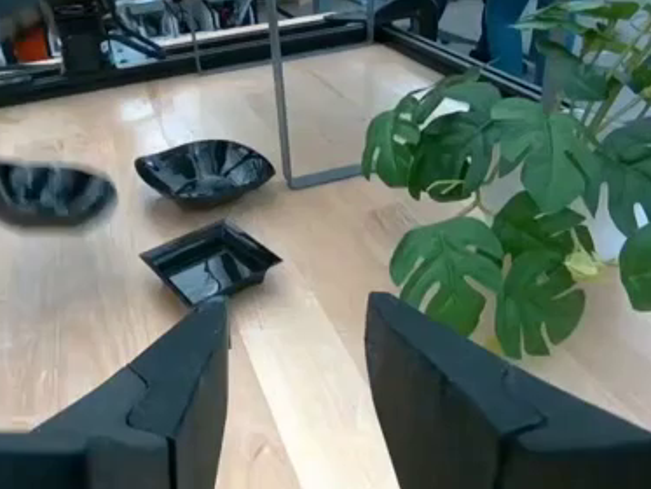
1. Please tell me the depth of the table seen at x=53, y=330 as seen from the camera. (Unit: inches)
11.5in from the camera.
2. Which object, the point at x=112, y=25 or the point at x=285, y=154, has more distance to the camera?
Looks like the point at x=112, y=25.
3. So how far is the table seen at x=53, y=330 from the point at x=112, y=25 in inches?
The distance is about 18.3in.
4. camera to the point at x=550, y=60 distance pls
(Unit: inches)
Roughly 11.5in from the viewpoint.
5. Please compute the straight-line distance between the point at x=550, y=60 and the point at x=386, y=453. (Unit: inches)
Approximately 8.0in.
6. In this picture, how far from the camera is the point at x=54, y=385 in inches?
Looks like 10.3in.
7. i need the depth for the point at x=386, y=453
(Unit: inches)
That's 9.3in.
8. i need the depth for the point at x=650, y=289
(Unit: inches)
Roughly 9.3in from the viewpoint.
